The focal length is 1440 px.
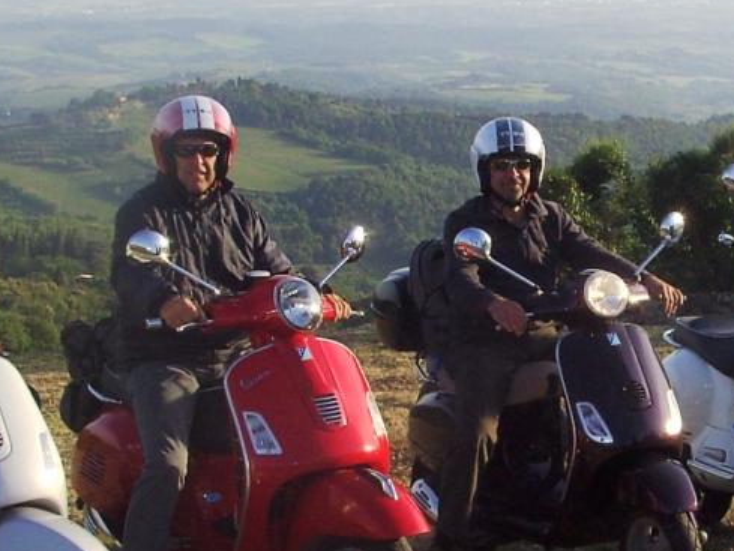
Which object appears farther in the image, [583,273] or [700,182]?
[700,182]

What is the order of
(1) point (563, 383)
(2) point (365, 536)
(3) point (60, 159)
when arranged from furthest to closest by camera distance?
(3) point (60, 159) > (1) point (563, 383) > (2) point (365, 536)

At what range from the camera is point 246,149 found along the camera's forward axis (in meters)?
65.4

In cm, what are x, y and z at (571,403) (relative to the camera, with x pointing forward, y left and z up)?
(514, -73, -46)

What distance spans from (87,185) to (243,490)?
63493 millimetres

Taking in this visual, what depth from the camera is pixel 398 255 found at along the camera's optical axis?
158 ft

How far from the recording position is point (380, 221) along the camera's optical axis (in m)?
54.8

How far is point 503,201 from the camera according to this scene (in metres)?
5.70

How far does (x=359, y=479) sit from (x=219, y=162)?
1432 millimetres

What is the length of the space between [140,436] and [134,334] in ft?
1.22

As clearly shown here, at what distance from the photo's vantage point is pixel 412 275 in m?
5.84

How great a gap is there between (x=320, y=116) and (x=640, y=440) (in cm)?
6727

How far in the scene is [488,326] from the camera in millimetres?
5507

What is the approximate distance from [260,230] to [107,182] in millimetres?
63041

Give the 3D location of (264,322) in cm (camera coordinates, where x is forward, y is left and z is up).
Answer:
(476, 33, -15)

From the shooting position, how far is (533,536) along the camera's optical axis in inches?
209

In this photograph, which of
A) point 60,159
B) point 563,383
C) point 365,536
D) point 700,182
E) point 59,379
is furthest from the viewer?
point 60,159

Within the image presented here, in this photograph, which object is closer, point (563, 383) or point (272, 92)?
point (563, 383)

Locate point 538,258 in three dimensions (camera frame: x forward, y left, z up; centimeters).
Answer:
(568, -68, 7)

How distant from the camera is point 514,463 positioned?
553 cm

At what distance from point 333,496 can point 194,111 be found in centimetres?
150

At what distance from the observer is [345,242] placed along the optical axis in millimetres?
5267

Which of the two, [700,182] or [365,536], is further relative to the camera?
[700,182]
